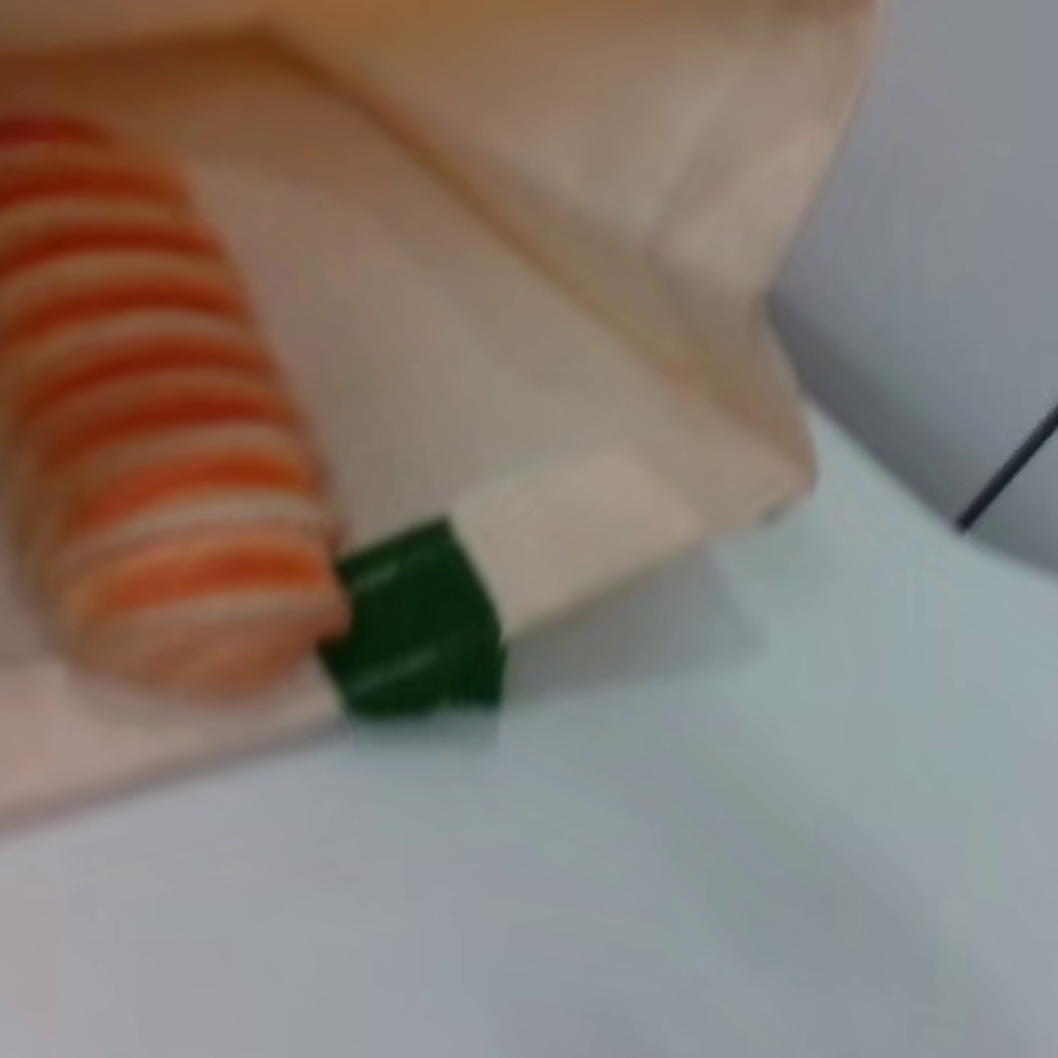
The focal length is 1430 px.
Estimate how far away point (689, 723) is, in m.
0.320
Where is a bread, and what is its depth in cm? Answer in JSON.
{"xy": [121, 405], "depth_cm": 29.0}
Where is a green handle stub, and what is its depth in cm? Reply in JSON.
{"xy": [417, 621], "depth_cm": 29.8}
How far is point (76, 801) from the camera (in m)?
0.270
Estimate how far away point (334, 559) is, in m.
0.298
